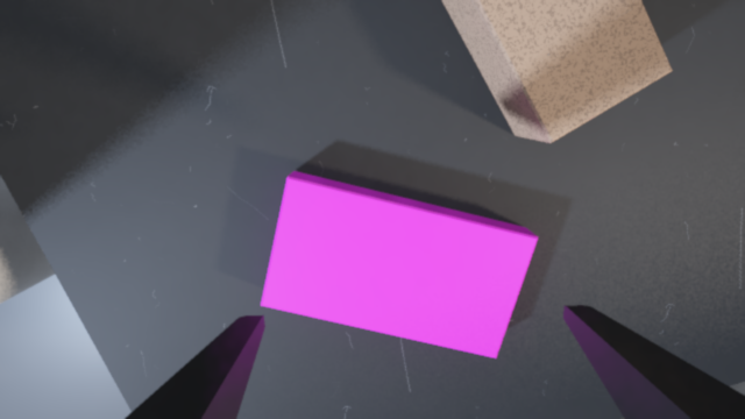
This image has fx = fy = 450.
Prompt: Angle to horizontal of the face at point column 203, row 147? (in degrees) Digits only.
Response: 0

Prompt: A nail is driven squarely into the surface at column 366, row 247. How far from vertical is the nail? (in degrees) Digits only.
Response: 0

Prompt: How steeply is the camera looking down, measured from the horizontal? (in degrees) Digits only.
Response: 77

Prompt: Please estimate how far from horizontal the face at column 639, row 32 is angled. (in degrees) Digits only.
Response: 0

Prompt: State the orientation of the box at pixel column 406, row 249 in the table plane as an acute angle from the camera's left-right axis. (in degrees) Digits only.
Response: 14

